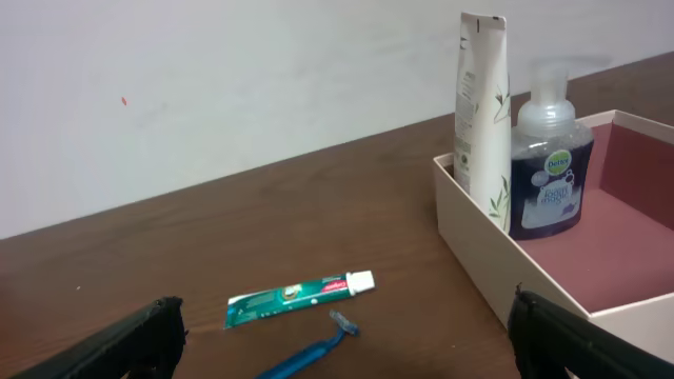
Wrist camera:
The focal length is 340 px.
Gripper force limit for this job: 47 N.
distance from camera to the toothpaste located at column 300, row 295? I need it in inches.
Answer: 12.5 inches
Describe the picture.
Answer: A green and red toothpaste tube and a blue razor lie on a brown table, beside an open box holding a white tube and a pump bottle of dark purple soap, with black gripper fingers at the bottom edge.
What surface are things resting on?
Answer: They are on a dark brown tabletop that looks like wood.
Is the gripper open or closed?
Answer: The gripper is open, with its two fingers wide apart.
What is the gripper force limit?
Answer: The gripper force limit is 47 N.
